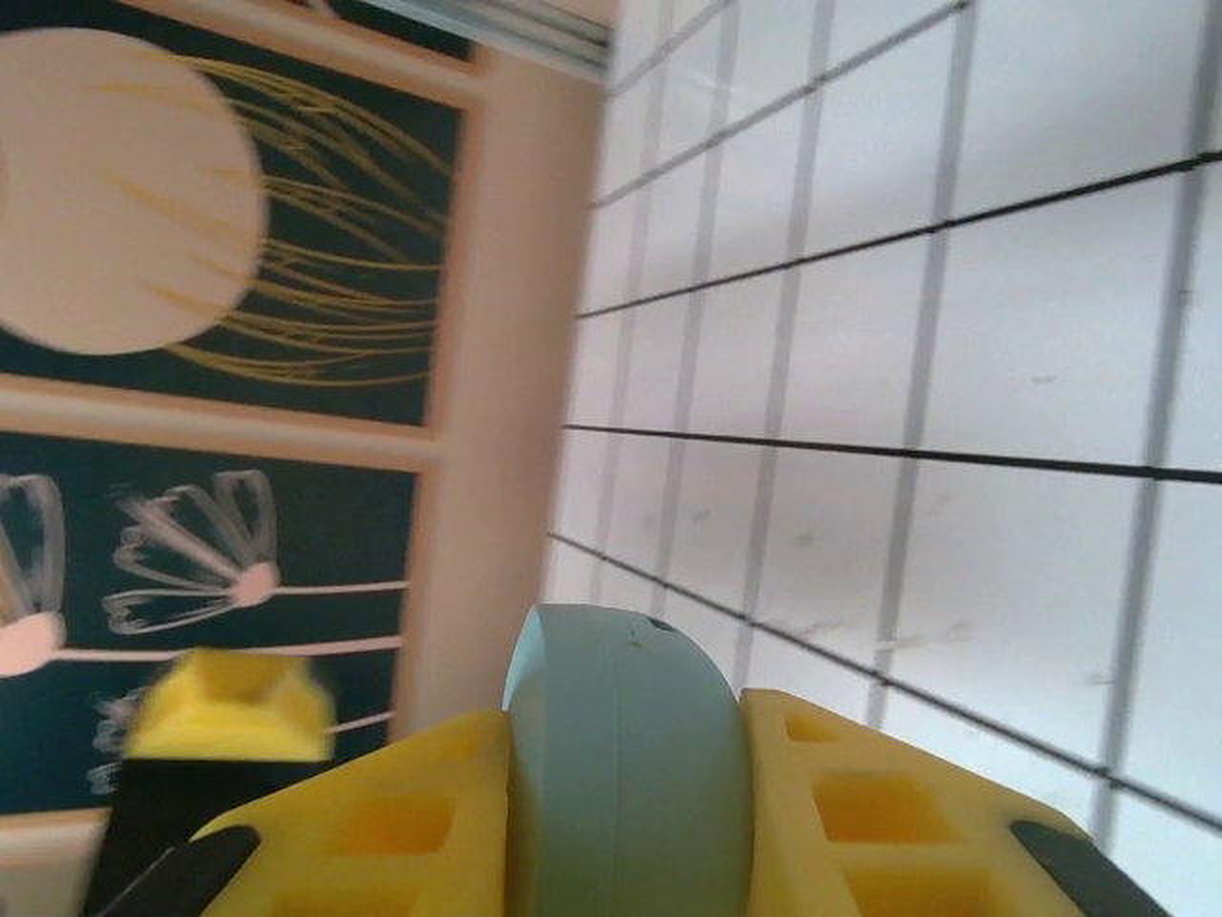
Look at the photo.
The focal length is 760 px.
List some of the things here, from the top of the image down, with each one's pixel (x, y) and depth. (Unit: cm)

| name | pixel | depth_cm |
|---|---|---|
| dandelion picture | [186, 209] | 63.2 |
| dandelion picture | [205, 554] | 64.9 |

